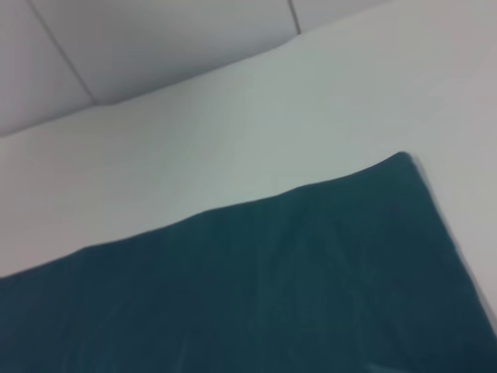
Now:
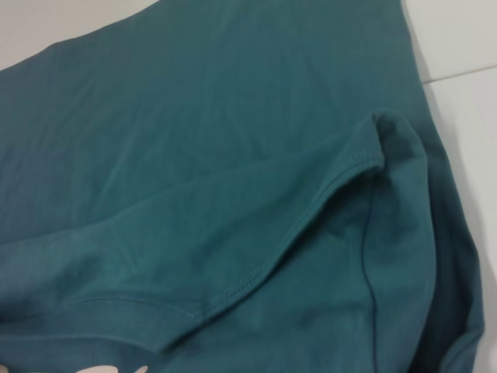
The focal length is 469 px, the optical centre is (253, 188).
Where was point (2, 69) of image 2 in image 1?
[27, 268]
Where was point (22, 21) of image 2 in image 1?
[51, 214]
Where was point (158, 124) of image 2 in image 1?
[209, 363]
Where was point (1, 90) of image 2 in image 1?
[25, 295]
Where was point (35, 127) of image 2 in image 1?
[63, 349]
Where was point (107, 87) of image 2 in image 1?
[147, 306]
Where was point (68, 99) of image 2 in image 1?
[103, 317]
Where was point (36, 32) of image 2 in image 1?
[67, 229]
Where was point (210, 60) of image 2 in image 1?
[261, 286]
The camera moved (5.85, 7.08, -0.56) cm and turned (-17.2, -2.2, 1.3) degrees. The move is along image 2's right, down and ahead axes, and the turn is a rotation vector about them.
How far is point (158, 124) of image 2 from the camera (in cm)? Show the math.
In image 1: (209, 363)
Lens distortion: small
Without the rotation = (209, 363) rotated by (17.2, 2.2, -1.3) degrees = (232, 215)
Parallax in y = 215 - 124 = 91 px
Pixels from centre = 215 - 188 = 27 px
Depth = (focal length × move down - pixels from centre × move ahead) / parallax = (469 × 7.08 - 27 × (-0.56)) / 91 = (3320.52 - (-15.12)) / 91 = 3335.64 / 91 = 36.7 cm
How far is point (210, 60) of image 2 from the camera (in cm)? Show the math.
In image 1: (261, 286)
Lens distortion: small
Without the rotation = (261, 286) rotated by (17.2, 2.2, -1.3) degrees = (279, 143)
Parallax in y = 143 - 60 = 83 px
Pixels from centre = 143 - 188 = -45 px
Depth = (focal length × move down - pixels from centre × move ahead) / parallax = (469 × 7.08 - (-45) × (-0.56)) / 83 = (3320.52 - 25.2) / 83 = 3295.32 / 83 = 39.7 cm
